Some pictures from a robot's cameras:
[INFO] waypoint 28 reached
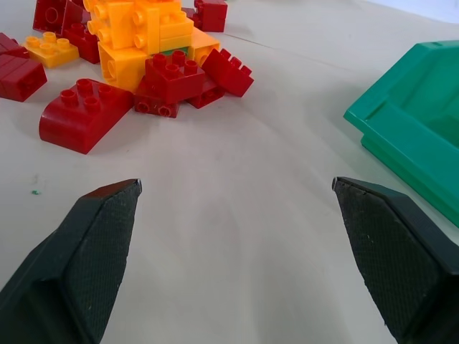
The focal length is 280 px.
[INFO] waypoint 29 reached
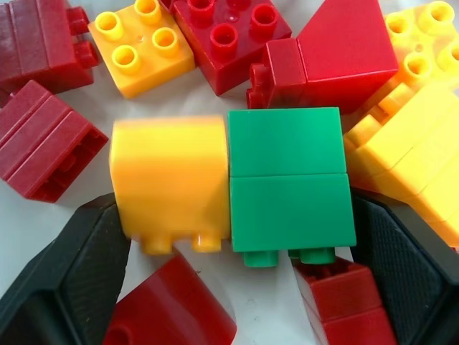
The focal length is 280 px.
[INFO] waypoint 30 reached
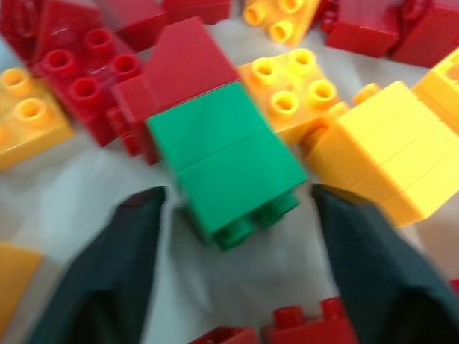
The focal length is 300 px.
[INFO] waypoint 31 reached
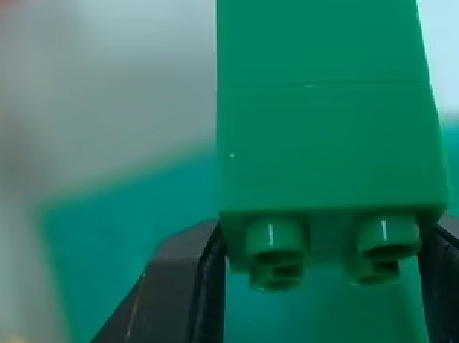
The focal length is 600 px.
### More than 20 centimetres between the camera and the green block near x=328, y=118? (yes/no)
No.

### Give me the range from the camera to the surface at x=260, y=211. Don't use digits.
Eight centimetres.

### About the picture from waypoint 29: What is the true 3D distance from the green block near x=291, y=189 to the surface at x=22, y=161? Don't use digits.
Eight centimetres.

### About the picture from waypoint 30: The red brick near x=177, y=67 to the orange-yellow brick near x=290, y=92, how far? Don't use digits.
Four centimetres.

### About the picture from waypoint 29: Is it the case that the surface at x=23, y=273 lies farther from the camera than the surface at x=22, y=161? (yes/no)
No.

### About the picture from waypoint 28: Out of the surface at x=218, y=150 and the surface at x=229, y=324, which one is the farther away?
The surface at x=218, y=150.

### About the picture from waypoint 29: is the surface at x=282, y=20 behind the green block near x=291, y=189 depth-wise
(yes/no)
Yes.

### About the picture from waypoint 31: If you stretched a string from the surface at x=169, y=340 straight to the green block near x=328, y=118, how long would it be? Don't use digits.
Four centimetres.

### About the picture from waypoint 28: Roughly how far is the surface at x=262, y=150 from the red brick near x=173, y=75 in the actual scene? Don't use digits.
Eight centimetres.

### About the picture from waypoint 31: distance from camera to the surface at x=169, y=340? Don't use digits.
Seven centimetres.

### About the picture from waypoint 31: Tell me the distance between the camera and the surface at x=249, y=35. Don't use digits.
Ten centimetres.

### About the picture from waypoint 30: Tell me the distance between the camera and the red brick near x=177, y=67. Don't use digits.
Ten centimetres.

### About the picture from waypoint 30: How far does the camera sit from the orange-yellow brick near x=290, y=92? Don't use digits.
Ten centimetres.

